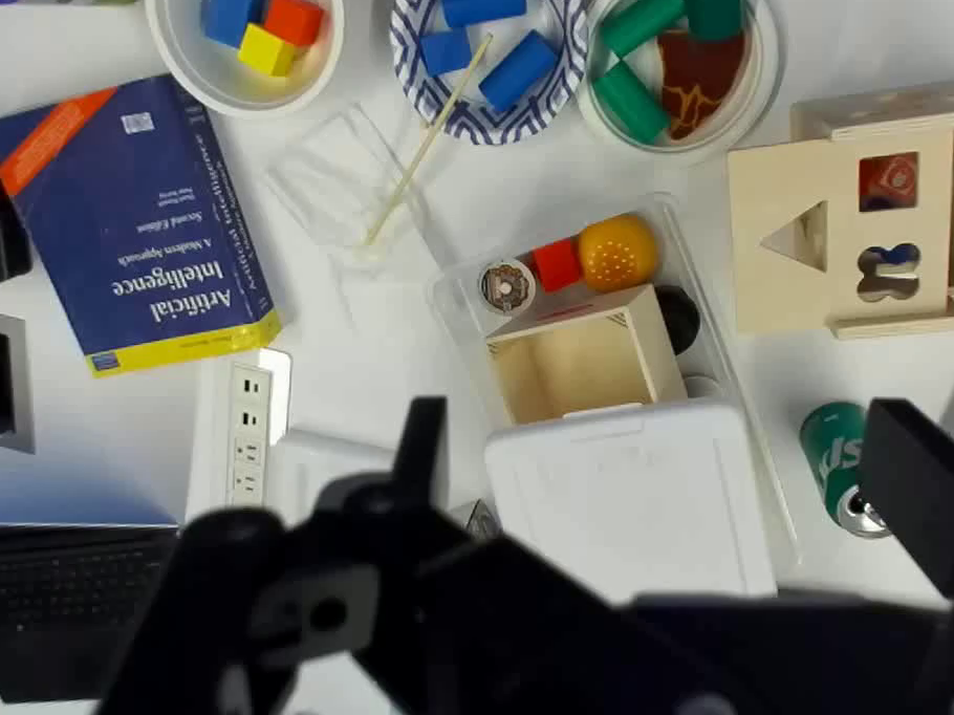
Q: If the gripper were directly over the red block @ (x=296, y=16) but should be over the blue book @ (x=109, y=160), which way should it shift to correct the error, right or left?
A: Left
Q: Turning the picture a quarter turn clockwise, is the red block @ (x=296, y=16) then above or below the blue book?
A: Below
